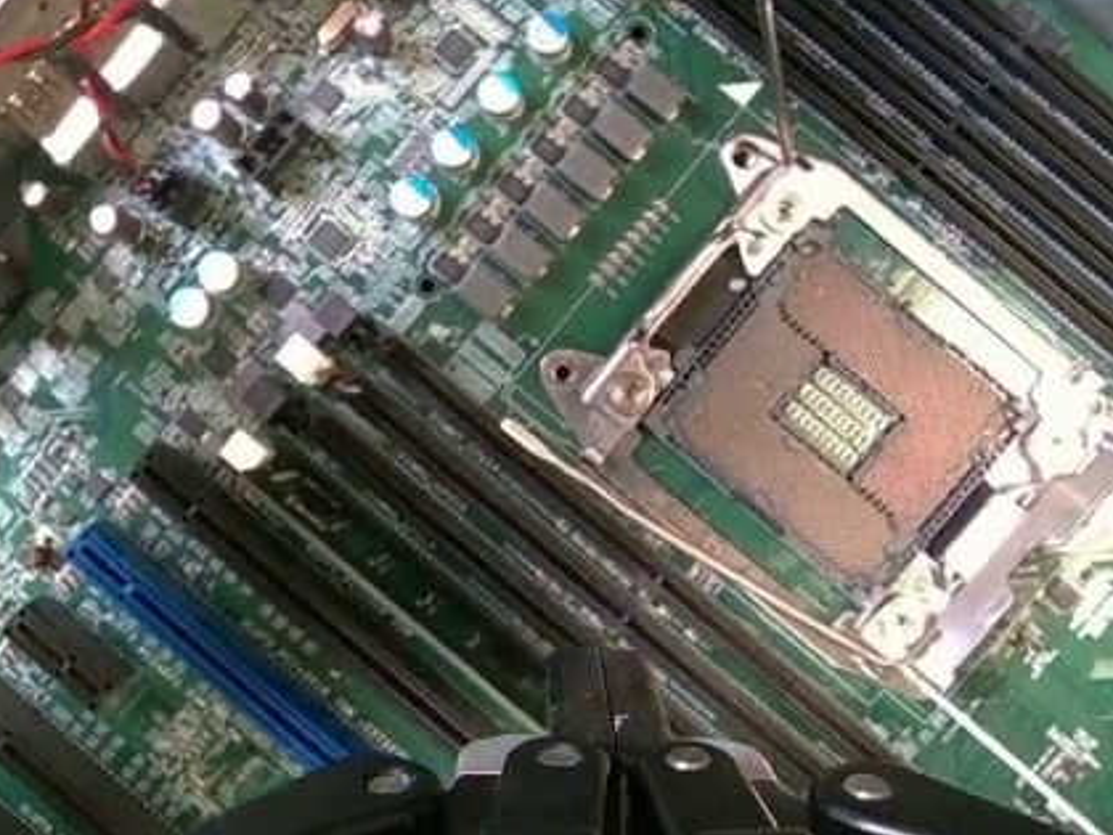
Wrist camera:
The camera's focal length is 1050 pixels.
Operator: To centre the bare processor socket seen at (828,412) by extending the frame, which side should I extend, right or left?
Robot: right
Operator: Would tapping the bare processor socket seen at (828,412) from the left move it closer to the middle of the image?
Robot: no
